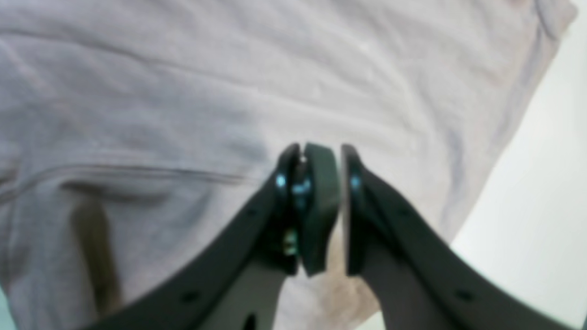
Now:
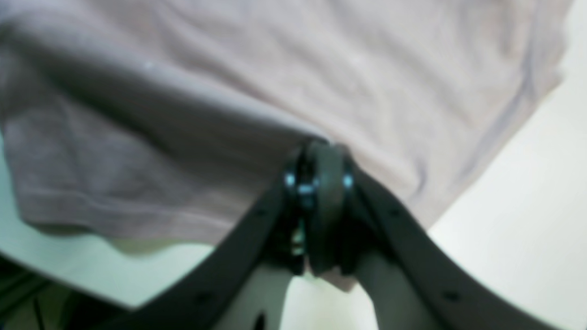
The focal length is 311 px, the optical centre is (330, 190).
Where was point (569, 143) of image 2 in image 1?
[538, 118]
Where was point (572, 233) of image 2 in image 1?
[557, 215]
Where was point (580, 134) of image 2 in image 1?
[549, 106]
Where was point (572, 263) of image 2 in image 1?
[562, 246]
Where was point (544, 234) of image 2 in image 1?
[526, 222]
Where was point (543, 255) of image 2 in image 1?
[529, 244]
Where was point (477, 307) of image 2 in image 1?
on the gripper
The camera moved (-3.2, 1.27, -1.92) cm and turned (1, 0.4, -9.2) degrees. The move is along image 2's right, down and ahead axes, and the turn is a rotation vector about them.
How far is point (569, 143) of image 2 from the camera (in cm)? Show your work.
Same point in image 1: (538, 118)
Lens distortion: small
Corrected for the turn = (538, 118) rotated by (-1, -0.4, 9.2) degrees = (543, 158)
Parallax in x = 543 − 569 = -26 px
Pixels from centre = 543 − 330 = 213 px
Depth = (focal length × move right − pixels from centre × move ahead) / parallax = (311 × (-3.2) − 213 × (-1.92)) / (-26) = (-995.2 − (-408.96)) / (-26) = -586.24 / (-26) = 22.5 cm
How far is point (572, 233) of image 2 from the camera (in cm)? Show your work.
Same point in image 1: (557, 215)
Lens distortion: small
Corrected for the turn = (557, 215) rotated by (-1, -0.4, 9.2) degrees = (547, 256)
Parallax in x = 547 − 572 = -25 px
Pixels from centre = 547 − 330 = 217 px
Depth = (focal length × move right − pixels from centre × move ahead) / parallax = (311 × (-3.2) − 217 × (-1.92)) / (-25) = (-995.2 − (-416.64)) / (-25) = -578.56 / (-25) = 23.1 cm
